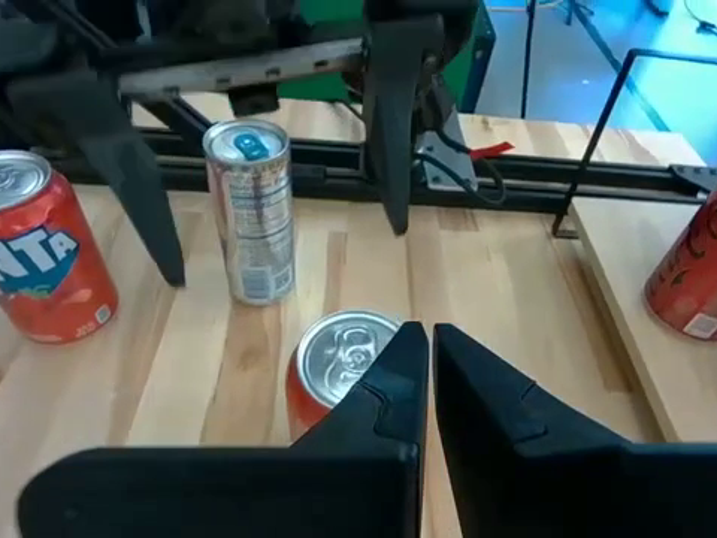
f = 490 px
Measure the straight-line distance from the point at x=232, y=148 to the slim silver can at x=250, y=209. As the crow flies, the point at x=232, y=148 to the slim silver can at x=250, y=209 is 0.039 m.
how far is the point at x=84, y=59 from the point at x=589, y=126 in real life The point at x=84, y=59 lies at a distance from the point at x=589, y=126 of about 0.606 m.
The point at x=583, y=65: more than 4 m from the lens or not? Nope
Calculate the distance from the point at x=583, y=65 to the point at x=487, y=245. The distance from the point at x=583, y=65 to the point at x=487, y=245 is 2.856 m.
